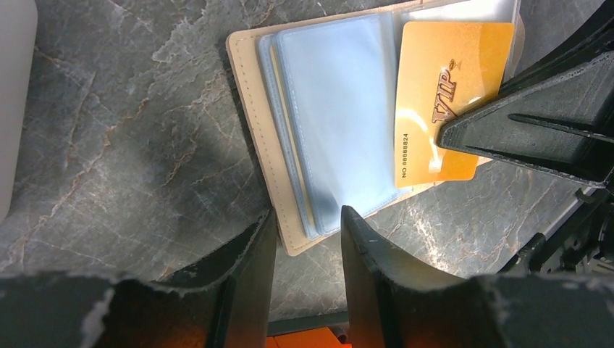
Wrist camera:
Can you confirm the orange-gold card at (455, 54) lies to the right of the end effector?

yes

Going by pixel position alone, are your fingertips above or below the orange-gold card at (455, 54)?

below

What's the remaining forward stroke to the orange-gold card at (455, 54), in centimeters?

around 6.1 centimeters

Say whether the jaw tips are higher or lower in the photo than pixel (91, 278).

higher

